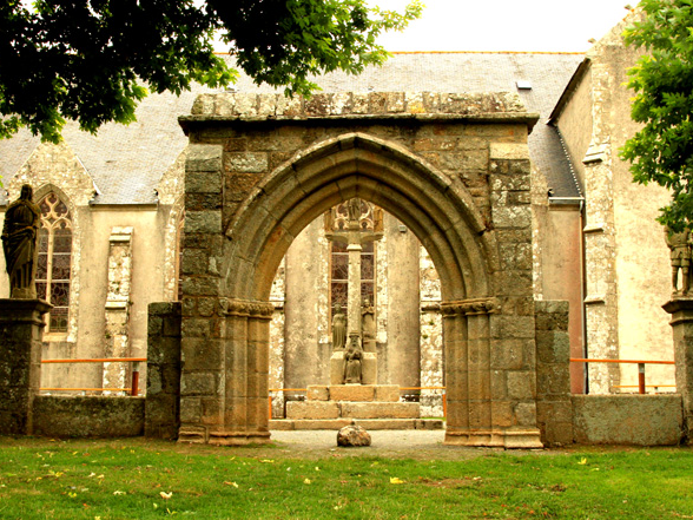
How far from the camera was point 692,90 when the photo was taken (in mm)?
7942

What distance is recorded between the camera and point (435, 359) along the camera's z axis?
62.3 feet

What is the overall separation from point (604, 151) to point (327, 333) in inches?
302

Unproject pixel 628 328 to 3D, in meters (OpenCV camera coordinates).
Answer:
(6.08, 1.47, 17.66)

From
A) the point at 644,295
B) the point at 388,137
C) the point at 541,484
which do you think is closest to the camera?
the point at 541,484

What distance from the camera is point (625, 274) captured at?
17913mm

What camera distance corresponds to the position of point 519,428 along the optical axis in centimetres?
958

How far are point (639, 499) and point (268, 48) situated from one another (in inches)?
204

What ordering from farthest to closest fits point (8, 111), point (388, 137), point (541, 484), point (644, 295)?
point (644, 295), point (388, 137), point (8, 111), point (541, 484)

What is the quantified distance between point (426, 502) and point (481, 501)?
468 mm

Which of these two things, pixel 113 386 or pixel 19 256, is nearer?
pixel 19 256

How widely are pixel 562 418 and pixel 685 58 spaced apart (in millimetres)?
4301

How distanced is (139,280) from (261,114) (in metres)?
11.4

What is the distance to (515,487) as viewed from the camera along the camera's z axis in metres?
6.83

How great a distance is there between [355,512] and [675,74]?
5317 mm

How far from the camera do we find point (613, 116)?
18616 mm

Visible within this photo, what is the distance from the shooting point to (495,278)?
9.87 meters

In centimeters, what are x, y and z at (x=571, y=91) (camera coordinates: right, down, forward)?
(564, -423, 2060)

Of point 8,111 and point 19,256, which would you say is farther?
point 19,256

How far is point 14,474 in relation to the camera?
6.92 meters

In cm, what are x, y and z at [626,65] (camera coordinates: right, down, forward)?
(638, -443, 1869)

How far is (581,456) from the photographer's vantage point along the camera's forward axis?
28.2ft

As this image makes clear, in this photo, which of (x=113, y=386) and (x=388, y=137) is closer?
(x=388, y=137)
